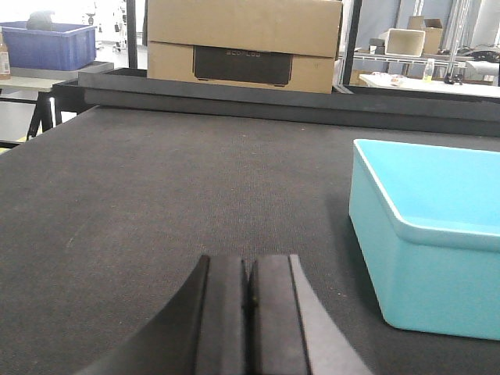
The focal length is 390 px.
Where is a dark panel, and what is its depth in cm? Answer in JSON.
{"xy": [243, 65], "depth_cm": 98.4}
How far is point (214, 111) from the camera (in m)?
0.99
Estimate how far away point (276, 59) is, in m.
0.97
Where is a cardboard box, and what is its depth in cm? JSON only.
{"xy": [243, 22], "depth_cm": 93.8}
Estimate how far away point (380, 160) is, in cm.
51.1
